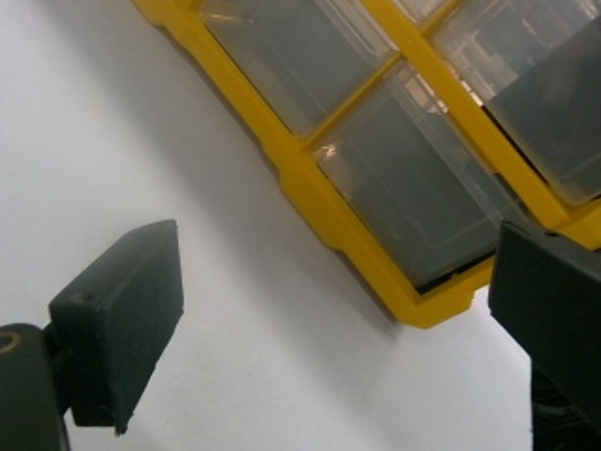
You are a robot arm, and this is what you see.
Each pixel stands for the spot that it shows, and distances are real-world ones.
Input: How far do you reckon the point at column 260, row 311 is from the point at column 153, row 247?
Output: approx 12.2 cm
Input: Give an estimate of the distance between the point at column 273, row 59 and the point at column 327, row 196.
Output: approx 9.3 cm
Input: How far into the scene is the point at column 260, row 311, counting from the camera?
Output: It's about 20.0 cm away.
